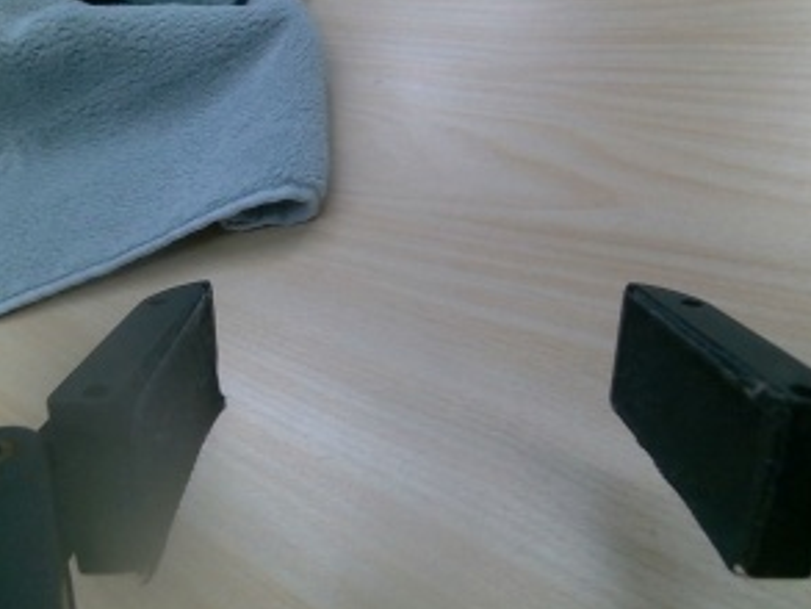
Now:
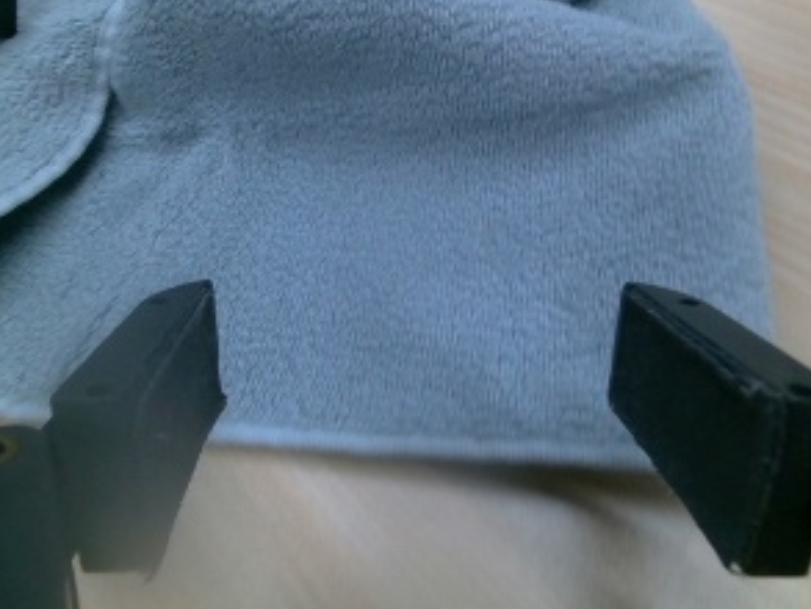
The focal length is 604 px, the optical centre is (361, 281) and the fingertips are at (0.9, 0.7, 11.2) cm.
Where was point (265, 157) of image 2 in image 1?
[43, 153]
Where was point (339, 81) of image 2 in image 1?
[72, 86]
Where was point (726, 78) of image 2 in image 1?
[294, 19]
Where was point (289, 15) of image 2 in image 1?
[23, 50]
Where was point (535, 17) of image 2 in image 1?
[175, 14]
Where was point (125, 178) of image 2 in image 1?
out of view
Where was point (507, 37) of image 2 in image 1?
[160, 28]
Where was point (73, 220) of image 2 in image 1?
out of view
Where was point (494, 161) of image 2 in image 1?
[184, 108]
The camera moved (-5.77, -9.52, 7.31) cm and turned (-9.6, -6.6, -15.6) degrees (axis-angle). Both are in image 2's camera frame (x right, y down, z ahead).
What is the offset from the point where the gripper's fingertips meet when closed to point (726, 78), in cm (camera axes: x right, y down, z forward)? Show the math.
Match in image 1: (294, 19)
Lens distortion: small
With the camera's turn undone = (294, 19) rotated by (9.6, 6.6, 15.6) degrees = (455, -111)
Disparity in x = 455 − 726 = -271 px
Pixels from centre = 455 − 361 = 94 px
Depth = (focal length × move right − pixels from centre × move ahead) / disparity = (604 × (-5.77) − 94 × 7.31) / (-271) = (-3485.08 − 687.14) / (-271) = -4172.22 / (-271) = 15.4 cm
Right of the camera = (x − centre x) × depth / focal length = (726 − 361) × 15.4 / 604 = 9.3 cm
Down from the camera = (y − centre y) × depth / focal length = (78 − 281) × 15.4 / 604 = -5.2 cm
From the fingertips = (right, down, depth) − fingertips = (9.3, -5.2, 15.4) − (0.9, 0.7, 11.2) = (8.4, -5.9, 4.2) cm
Would closing now pinch that exact spot? no
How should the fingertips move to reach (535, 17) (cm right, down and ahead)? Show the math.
Match in image 1: (175, 14)
Lens distortion: small
With the camera's turn undone = (175, 14) rotated by (9.6, 6.6, 15.6) degrees = (332, -145)
Disparity in x = 332 − 535 = -203 px
Pixels from centre = 332 − 361 = -29 px
Depth = (focal length × move right − pixels from centre × move ahead) / disparity = (604 × (-5.77) − (-29) × 7.31) / (-203) = (-3485.08 − (-211.99)) / (-203) = -3273.09 / (-203) = 16.1 cm
Right of the camera = (x − centre x) × depth / focal length = (535 − 361) × 16.1 / 604 = 4.6 cm
Down from the camera = (y − centre y) × depth / focal length = (17 − 281) × 16.1 / 604 = -7.0 cm
From the fingertips = (right, down, depth) − fingertips = (4.6, -7.0, 16.1) − (0.9, 0.7, 11.2) = (3.7, -7.7, 4.9) cm
Would closing now pinch that exact spot? no
